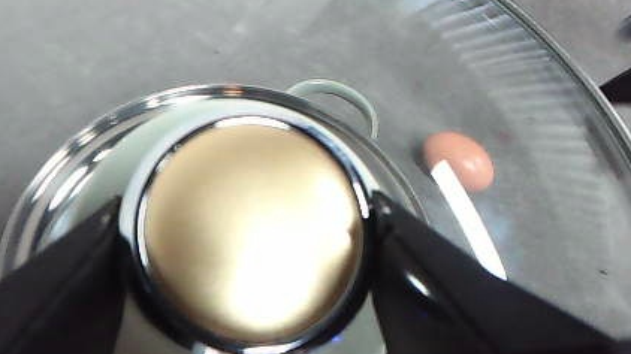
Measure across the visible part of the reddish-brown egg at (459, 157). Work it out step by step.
Real span ~ 6.4 cm
Endpoints: (426, 138), (493, 178)
Span in the image = sqrt((493 - 426)**2 + (178 - 138)**2) = 78 px
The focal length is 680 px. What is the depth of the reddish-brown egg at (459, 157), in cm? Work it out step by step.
Distance = focal length * real span / span in the image = 680 * 6.4 / 78 = 55.8 cm
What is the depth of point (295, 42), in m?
0.663
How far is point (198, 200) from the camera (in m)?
0.110
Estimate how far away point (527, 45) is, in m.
0.229
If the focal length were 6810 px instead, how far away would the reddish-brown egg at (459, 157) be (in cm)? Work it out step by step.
Distance = focal length * real span / span in the image = 6810 * 6.4 / 78 = 558.8 cm
